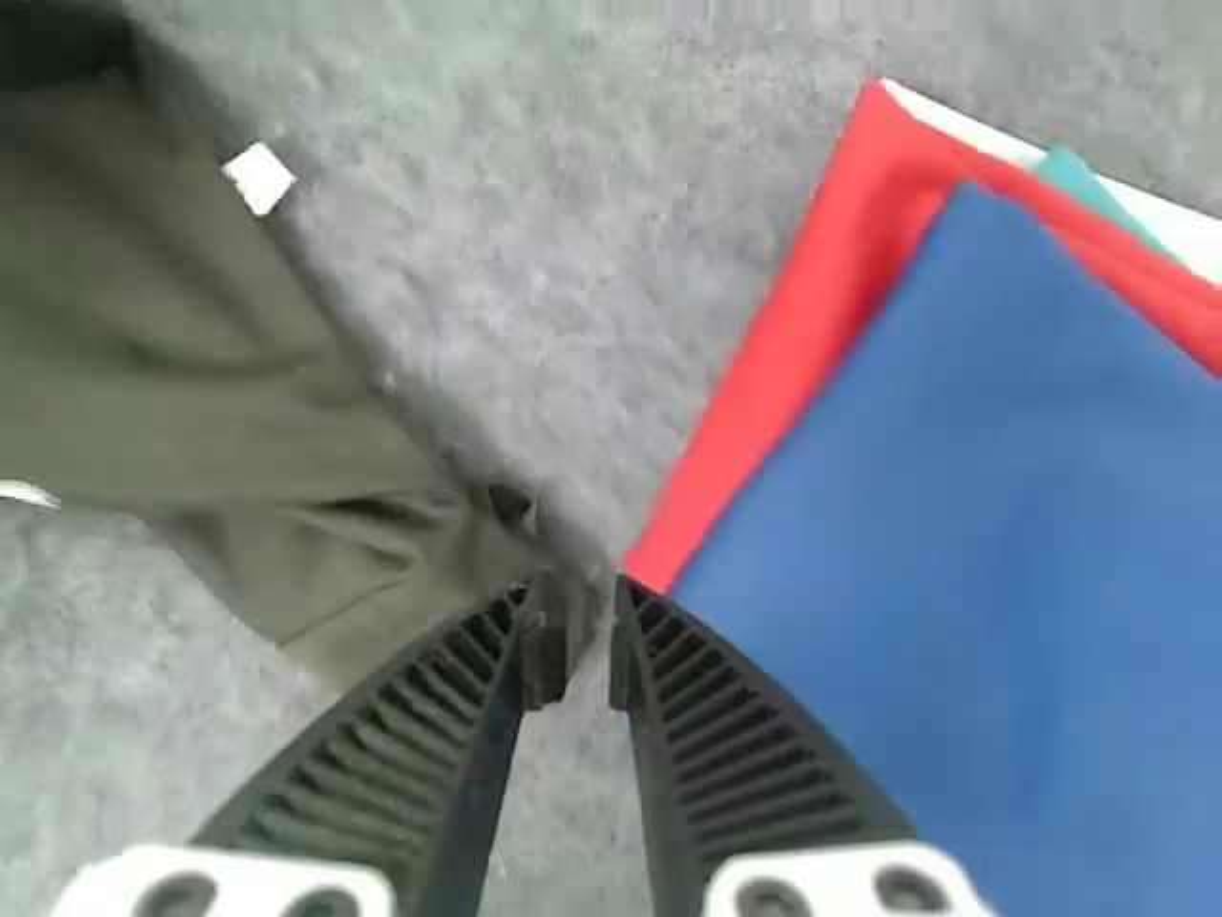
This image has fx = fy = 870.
Input: How broad is the white label?
Output: 1.7 cm
Input: how far away is the blue shirt from the camera in this shot
Output: 19.8 cm
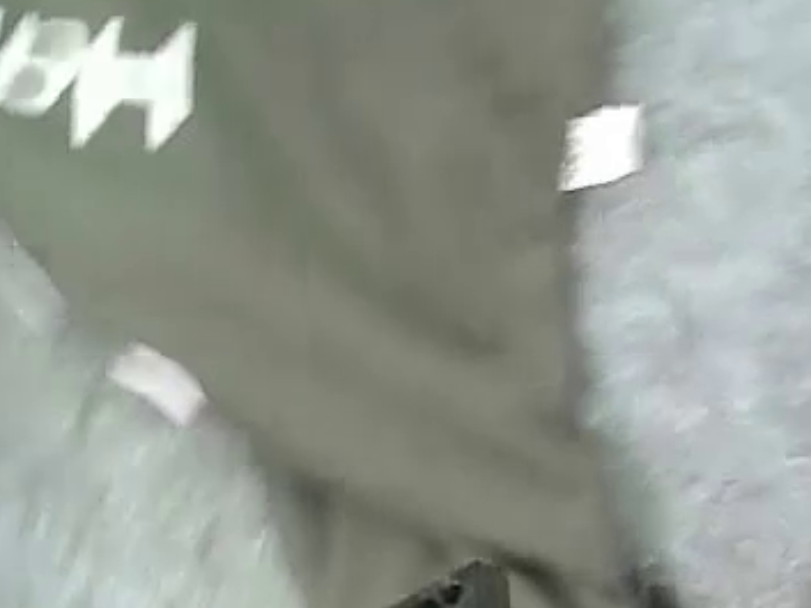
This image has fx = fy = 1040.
Input: How broad is the white tag?
Output: 1.8 cm
Input: how far away is the white tag from the camera in this shot
Output: 24.2 cm
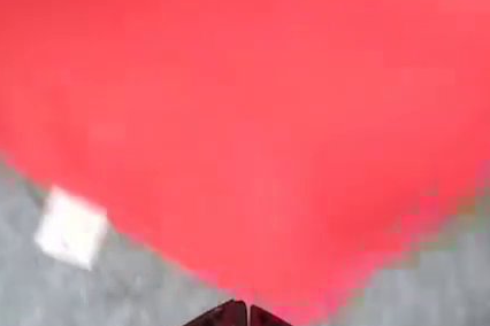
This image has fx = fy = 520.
Input: How broad is the small white tag?
Output: 2.2 cm
Input: how far away is the small white tag from the camera in this shot
Output: 18.5 cm
